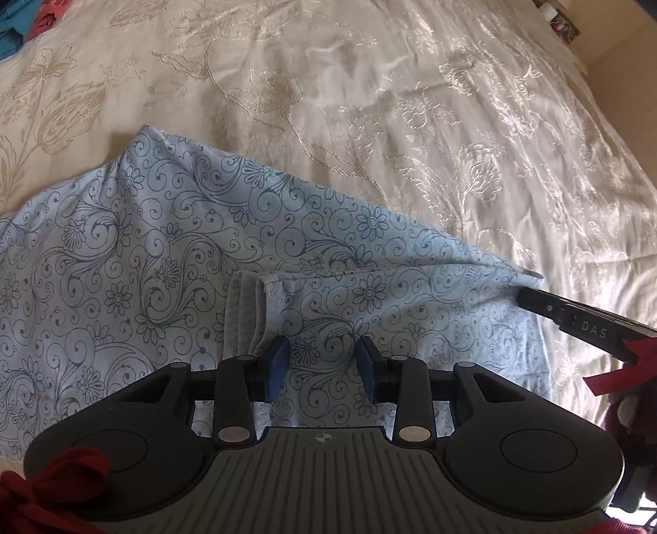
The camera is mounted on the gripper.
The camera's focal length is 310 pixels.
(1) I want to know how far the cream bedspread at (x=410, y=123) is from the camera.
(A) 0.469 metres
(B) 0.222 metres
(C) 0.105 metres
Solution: B
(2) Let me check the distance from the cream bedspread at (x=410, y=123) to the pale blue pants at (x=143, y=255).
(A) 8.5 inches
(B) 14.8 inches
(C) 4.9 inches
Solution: A
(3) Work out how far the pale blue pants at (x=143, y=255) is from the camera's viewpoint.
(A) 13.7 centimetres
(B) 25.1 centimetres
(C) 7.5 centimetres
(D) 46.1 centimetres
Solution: A
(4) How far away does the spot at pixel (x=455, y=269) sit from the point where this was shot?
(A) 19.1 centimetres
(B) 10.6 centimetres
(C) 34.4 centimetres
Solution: A
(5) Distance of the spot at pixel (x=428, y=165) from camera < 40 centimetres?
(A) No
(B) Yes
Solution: B
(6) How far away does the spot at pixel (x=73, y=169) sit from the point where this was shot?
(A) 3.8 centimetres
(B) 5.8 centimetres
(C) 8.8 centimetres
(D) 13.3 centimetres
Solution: D
